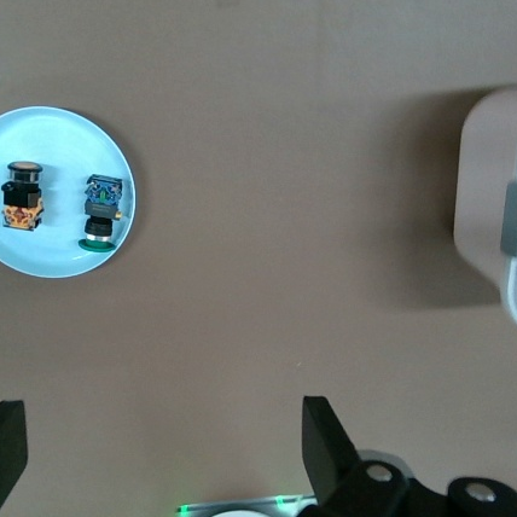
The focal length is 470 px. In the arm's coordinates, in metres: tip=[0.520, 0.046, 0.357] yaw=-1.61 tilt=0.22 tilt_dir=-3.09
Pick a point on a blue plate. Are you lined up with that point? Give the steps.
Blue plate: pixel (74, 149)
Going straight down, the gripper lands at: (179, 186)
Offset right in the picture ~ -0.111 m
Offset up in the picture ~ 0.045 m
Picture right, in the arm's axes = (cos(yaw), sin(yaw)) = (cos(-1.61), sin(-1.61)) = (-0.039, -0.999)
Picture up, in the arm's axes = (-sin(yaw), cos(yaw)) = (0.999, -0.039)
Move = offset right * picture right + offset up * picture up = -0.111 * (-0.039, -0.999) + 0.045 * (0.999, -0.039) = (0.049, 0.109) m
Target = tip + move = (0.520, 0.046) + (0.049, 0.109) = (0.569, 0.155) m
Distance to move = sqrt(0.049**2 + 0.109**2) = 0.120 m
Lined up (within 0.02 m)? 0.120 >= 0.02, so no
